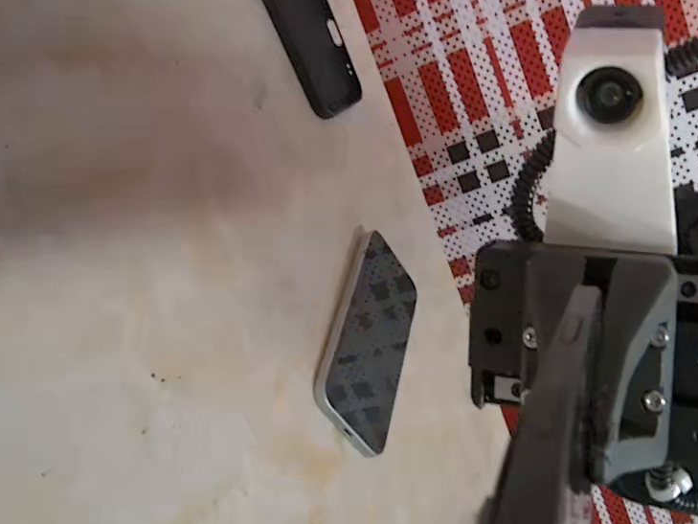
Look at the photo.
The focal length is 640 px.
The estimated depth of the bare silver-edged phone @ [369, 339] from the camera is 44.8 cm.
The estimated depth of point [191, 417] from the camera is 32.1 cm.
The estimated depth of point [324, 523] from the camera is 37.6 cm.
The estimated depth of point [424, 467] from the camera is 48.7 cm.
